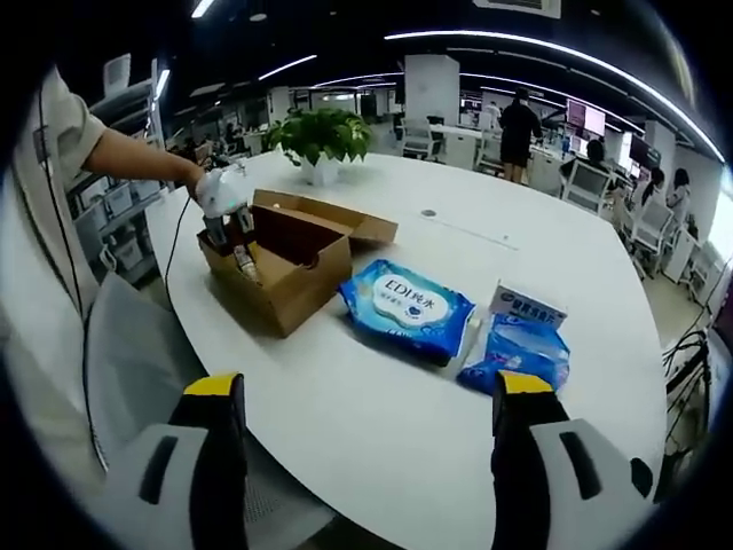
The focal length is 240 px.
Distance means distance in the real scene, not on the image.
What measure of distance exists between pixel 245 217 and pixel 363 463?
422mm

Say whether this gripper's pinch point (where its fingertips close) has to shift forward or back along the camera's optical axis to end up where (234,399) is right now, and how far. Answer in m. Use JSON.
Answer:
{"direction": "back", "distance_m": 0.053}

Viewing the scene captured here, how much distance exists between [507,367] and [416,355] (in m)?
0.119

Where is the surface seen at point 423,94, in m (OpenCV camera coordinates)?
(1.294, -4.092, 4.398)

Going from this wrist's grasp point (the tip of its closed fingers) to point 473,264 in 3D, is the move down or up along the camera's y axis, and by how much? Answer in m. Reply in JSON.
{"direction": "up", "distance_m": 0.069}

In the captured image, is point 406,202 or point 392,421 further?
point 406,202

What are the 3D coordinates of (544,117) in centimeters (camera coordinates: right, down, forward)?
(388.1, -336.3, 338.4)

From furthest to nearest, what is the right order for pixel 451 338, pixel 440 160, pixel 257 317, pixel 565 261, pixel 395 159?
pixel 440 160
pixel 395 159
pixel 565 261
pixel 257 317
pixel 451 338

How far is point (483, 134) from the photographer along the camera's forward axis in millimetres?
2491

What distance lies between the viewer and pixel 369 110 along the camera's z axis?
5.126 m

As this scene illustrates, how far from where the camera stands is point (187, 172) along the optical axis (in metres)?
0.312

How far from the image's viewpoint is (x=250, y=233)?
41.4cm

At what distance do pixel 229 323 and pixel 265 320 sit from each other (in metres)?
0.070

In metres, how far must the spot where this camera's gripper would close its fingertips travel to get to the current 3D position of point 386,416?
0.149

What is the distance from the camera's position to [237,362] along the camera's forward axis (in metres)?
0.286

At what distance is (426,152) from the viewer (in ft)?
10.039

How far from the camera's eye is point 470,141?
2.555 metres

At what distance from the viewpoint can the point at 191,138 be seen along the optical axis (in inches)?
169.98

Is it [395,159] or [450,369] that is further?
[395,159]

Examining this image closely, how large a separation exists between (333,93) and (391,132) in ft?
6.623

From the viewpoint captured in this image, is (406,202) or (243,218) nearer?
(243,218)

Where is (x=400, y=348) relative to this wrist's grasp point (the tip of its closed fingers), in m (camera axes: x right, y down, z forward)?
(0.032, 0.047, 0.176)

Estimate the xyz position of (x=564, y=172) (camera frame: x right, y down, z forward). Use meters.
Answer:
(1.966, -0.985, 1.660)

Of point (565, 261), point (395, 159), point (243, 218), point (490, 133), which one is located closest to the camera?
point (243, 218)

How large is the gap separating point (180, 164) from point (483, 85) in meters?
6.509

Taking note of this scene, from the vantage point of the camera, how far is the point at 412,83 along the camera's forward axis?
14.145ft

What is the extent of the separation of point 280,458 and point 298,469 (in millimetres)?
24
